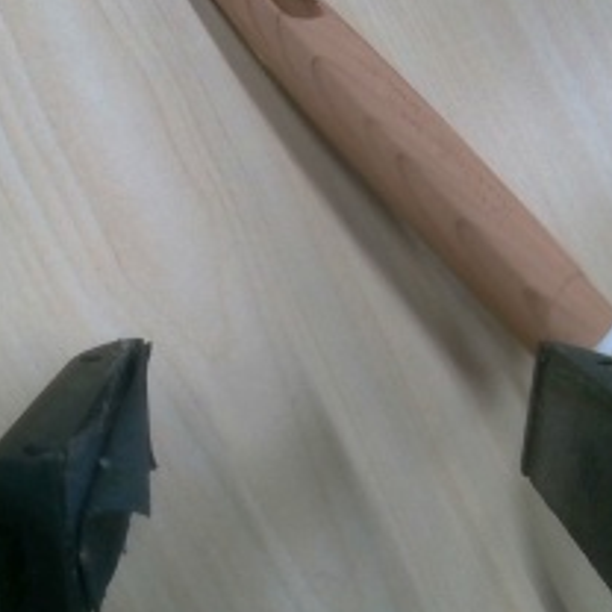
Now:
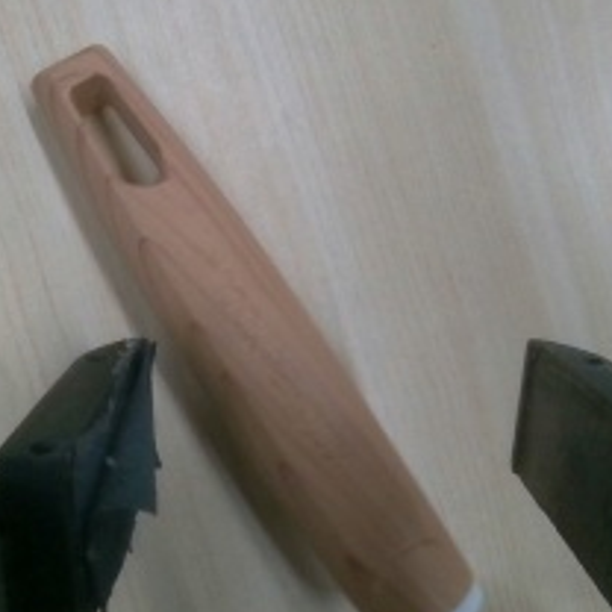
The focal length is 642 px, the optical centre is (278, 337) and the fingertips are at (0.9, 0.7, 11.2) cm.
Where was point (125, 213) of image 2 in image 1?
[296, 40]
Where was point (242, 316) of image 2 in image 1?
[405, 108]
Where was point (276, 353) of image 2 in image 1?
[438, 134]
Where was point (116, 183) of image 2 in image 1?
[285, 19]
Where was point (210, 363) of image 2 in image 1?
[384, 149]
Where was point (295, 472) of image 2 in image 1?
[472, 225]
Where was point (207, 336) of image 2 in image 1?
[381, 126]
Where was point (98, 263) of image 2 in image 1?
[256, 104]
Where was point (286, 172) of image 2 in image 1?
[377, 29]
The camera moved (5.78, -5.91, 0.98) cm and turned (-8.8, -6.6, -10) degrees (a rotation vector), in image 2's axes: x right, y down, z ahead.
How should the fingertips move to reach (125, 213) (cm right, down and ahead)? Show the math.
Match in image 1: (296, 40)
Lens distortion: small
Corrected for the turn = (296, 40) rotated by (8.8, 6.6, 10) degrees = (442, -80)
Disparity in x = 442 - 125 = 317 px
Pixels from centre = 442 - 278 = 164 px
Depth = (focal length · move right - pixels from centre · move ahead) / disparity = (642 · 5.78 - 164 · 0.98) / 317 = (3710.76 - 160.72) / 317 = 3550.04 / 317 = 11.2 cm
Right of the camera = (x - centre x) · depth / focal length = (125 - 278) · 11.2 / 642 = -2.7 cm
Down from the camera = (y - centre y) · depth / focal length = (213 - 337) · 11.2 / 642 = -2.2 cm
Offset = (right, down, depth) - fingertips = (-2.7, -2.2, 11.2) - (0.9, 0.7, 11.2) = (-3.6, -2.9, 0.0) cm
Between the fingers? no
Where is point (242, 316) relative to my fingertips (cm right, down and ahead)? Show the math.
Match in image 1: (405, 108)
Lens distortion: small
Corrected for the turn = (405, 108) rotated by (8.8, 6.6, 10) degrees = (547, 15)
Disparity in x = 547 - 242 = 305 px
Pixels from centre = 547 - 278 = 269 px
Depth = (focal length · move right - pixels from centre · move ahead) / disparity = (642 · 5.78 - 269 · 0.98) / 305 = (3710.76 - 263.62) / 305 = 3447.14 / 305 = 11.3 cm
Right of the camera = (x - centre x) · depth / focal length = (242 - 278) · 11.3 / 642 = -0.6 cm
Down from the camera = (y - centre y) · depth / focal length = (316 - 337) · 11.3 / 642 = -0.4 cm
Offset = (right, down, depth) - fingertips = (-0.6, -0.4, 11.3) - (0.9, 0.7, 11.2) = (-1.5, -1.1, 0.1) cm
Between the fingers? yes
